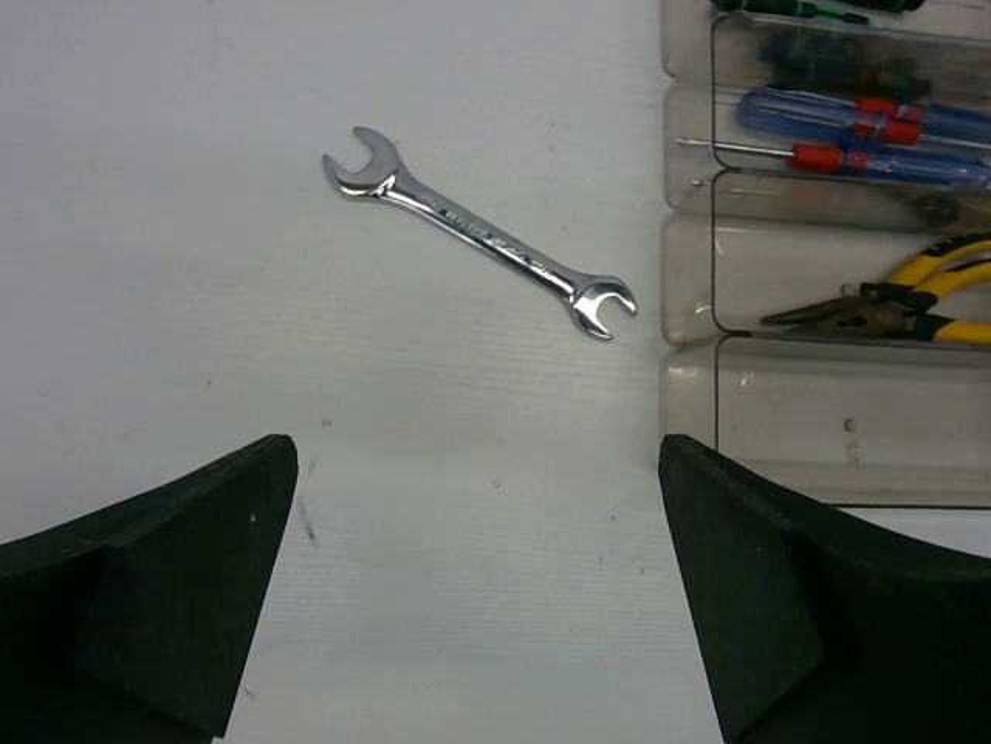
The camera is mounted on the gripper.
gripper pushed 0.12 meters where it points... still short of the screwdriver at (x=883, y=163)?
Yes.
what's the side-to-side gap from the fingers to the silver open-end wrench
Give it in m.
0.055 to the left
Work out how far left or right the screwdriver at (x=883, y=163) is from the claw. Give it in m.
0.222 to the right
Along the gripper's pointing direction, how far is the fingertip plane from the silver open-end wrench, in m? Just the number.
0.199
